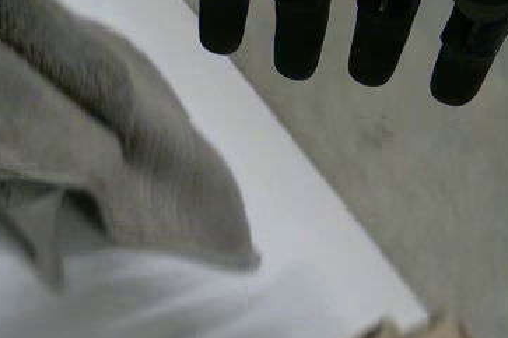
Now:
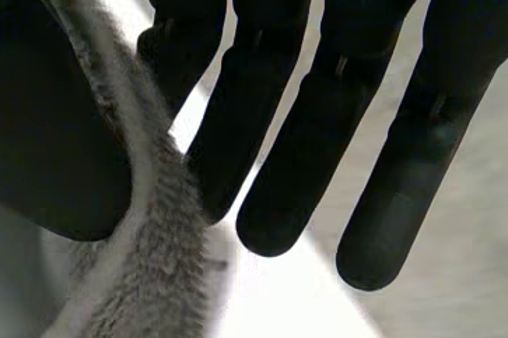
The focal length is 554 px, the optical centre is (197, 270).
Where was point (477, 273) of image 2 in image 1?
[505, 191]
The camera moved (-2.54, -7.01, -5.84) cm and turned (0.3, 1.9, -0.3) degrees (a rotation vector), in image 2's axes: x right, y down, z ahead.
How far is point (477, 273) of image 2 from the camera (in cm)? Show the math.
In image 1: (505, 191)
Lens distortion: small
Without the rotation = (505, 191) rotated by (-0.3, -1.9, 0.3) degrees = (482, 197)
Shift in y = 197 − 273 = -76 px
Pixels from centre = 197 − 270 = -73 px
Depth = (focal length × move down − pixels from centre × move ahead) / shift = (554 × (-7.01) − (-73) × (-5.84)) / (-76) = (-3883.54 − 426.32) / (-76) = -4309.86 / (-76) = 56.7 cm
